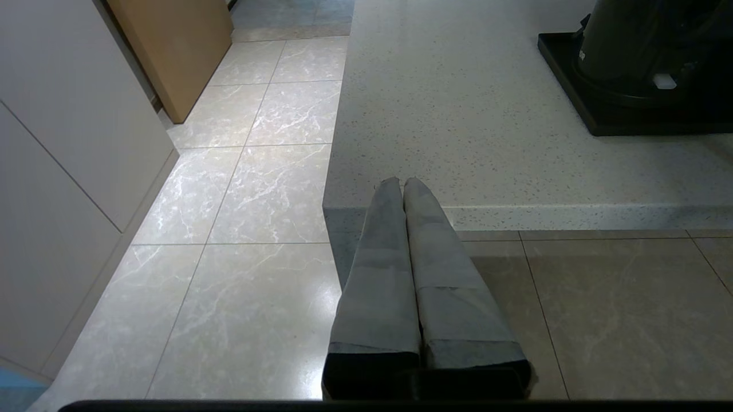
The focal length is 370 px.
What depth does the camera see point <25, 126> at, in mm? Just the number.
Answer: 1081
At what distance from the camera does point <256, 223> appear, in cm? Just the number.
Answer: 156.3
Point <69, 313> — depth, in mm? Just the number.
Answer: 1223
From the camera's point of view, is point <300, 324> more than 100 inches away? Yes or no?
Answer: no
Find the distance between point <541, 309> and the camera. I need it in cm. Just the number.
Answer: 124.7
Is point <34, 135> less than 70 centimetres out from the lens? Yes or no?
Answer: no
